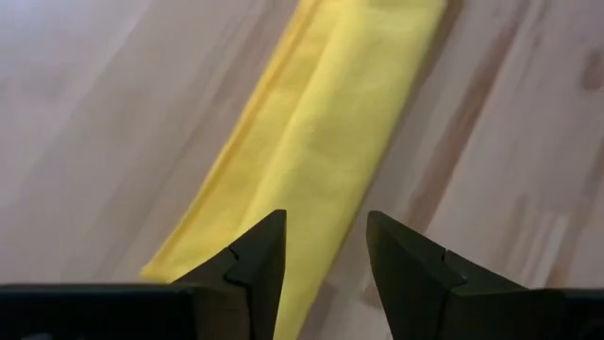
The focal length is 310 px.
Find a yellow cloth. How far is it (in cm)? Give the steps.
Pixel: (296, 163)
Edges: (242, 114), (371, 176)
Span in the image = √((371 - 242)² + (176 - 114)²) = 143 px
Physical span ≈ 8.9 cm
Distance from the camera = focal length × physical span / span in the image = 310 × 8.9 / 143 = 19.3 cm
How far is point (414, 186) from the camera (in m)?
0.204
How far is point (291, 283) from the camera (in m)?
0.179
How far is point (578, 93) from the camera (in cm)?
22.6
